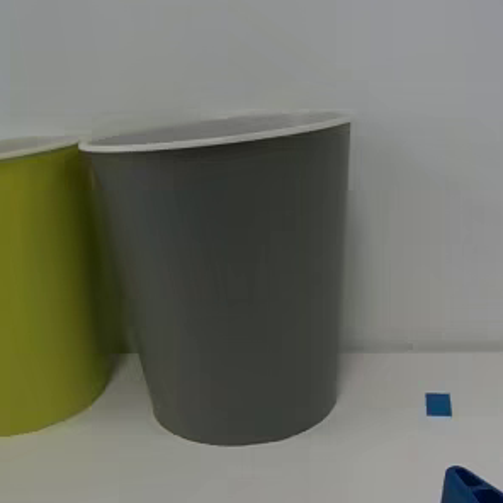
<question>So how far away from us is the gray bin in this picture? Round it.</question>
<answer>45cm</answer>
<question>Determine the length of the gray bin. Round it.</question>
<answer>28cm</answer>
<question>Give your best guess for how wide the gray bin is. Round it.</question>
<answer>16cm</answer>
